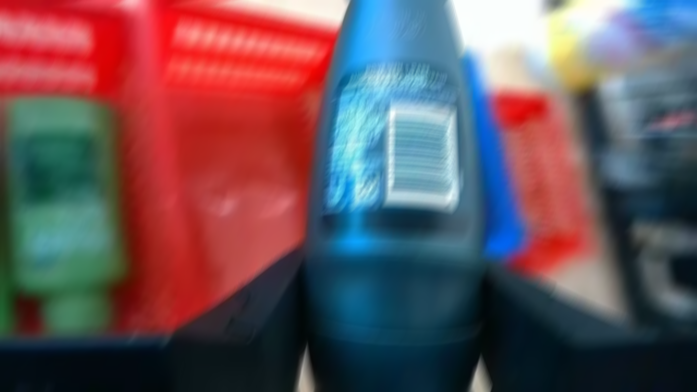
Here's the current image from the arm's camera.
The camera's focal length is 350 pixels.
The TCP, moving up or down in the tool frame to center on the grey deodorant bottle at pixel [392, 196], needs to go 3 centimeters up.
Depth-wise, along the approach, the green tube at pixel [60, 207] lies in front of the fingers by 5 centimeters.
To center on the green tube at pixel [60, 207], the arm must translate left.
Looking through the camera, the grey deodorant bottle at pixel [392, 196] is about 8 centimeters away.
